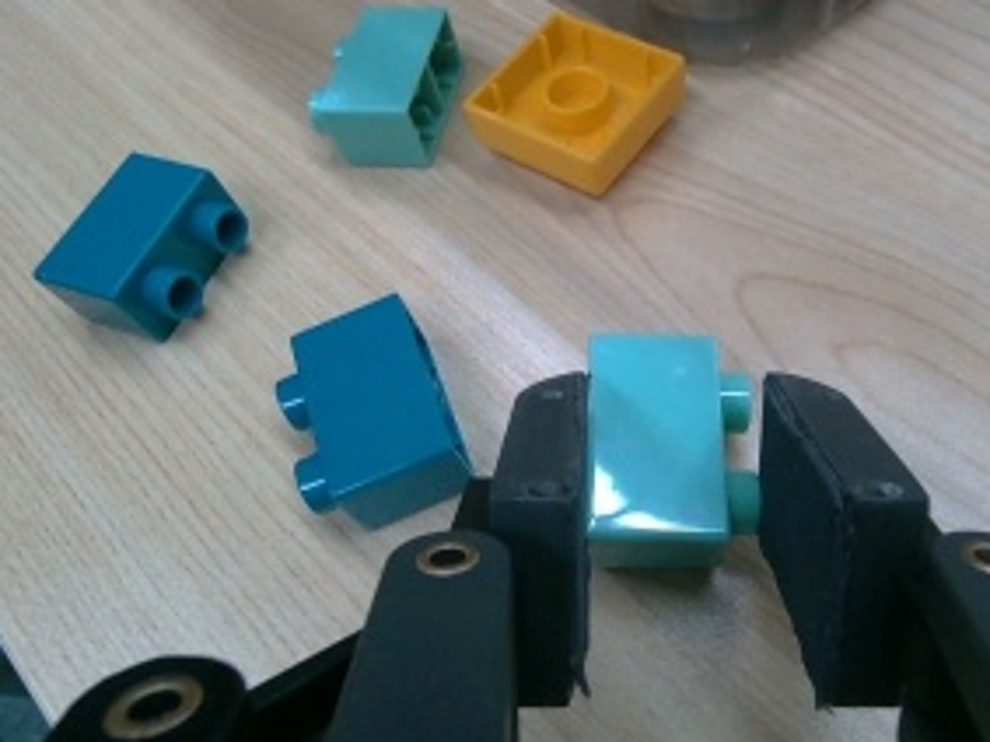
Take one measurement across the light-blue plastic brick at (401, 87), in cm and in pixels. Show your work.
Physical size: about 2.8 cm
Edge pixels: (327, 87), (456, 87)
Apparent size = 456 - 327 = 129 px
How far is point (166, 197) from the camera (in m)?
0.142
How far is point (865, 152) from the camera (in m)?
0.149
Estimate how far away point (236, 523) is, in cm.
12.5
